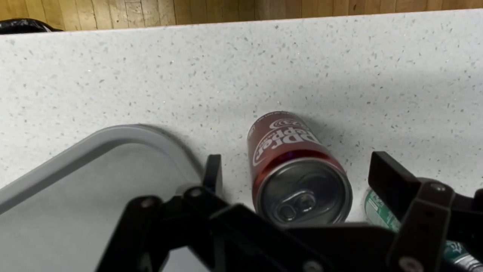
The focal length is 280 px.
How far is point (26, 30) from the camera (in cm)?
54.5
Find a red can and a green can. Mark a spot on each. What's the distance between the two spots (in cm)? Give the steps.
Red can: at (300, 187), depth ≈ 15.3 cm
Green can: at (381, 217), depth ≈ 23.7 cm
Gap in the image plane ≈ 9.7 cm
Depth gap = 23.7 − 15.3 = 8.4 cm
Distance = √(gap in the image plane² + depth gap²) = √(9.7² + 8.4²) = 12.8 cm
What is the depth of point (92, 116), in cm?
24.0
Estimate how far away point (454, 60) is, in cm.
23.6
